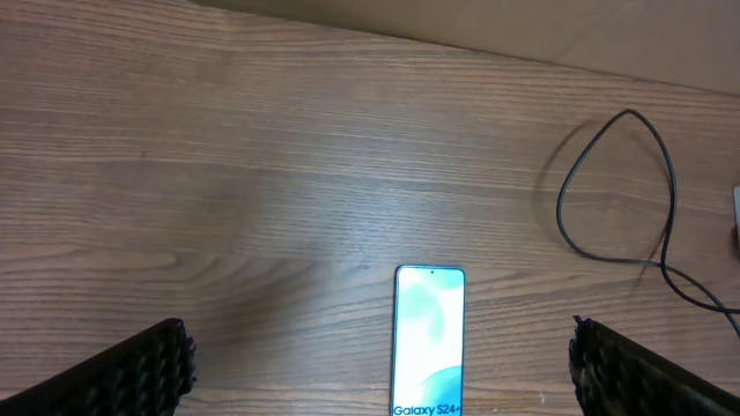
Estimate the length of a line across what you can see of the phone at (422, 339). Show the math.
Actual size ~ 7.3 cm
Opposite edges: (395, 339), (463, 341)
Size in the image = sqrt((463 - 395)**2 + (341 - 339)**2) = 68 px
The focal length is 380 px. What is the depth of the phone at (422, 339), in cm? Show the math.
Depth = focal length * actual size / size in the image = 380 * 7.3 / 68 = 40.8 cm
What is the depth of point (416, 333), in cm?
38.5
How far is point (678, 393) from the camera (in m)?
0.062
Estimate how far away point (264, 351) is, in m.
0.361
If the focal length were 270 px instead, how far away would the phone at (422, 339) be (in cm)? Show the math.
Depth = focal length * actual size / size in the image = 270 * 7.3 / 68 = 29.0 cm
